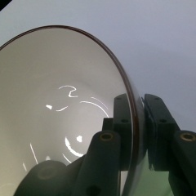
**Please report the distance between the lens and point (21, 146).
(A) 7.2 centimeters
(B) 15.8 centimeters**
(B)

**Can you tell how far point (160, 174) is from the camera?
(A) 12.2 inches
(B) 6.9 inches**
(B)

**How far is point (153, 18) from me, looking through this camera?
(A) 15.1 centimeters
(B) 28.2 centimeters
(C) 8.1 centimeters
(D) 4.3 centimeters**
(B)

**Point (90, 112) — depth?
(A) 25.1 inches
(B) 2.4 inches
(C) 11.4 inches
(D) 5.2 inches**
(D)

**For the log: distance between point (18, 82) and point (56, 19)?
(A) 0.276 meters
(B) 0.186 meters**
(A)

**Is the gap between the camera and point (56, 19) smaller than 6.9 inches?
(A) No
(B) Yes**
(A)

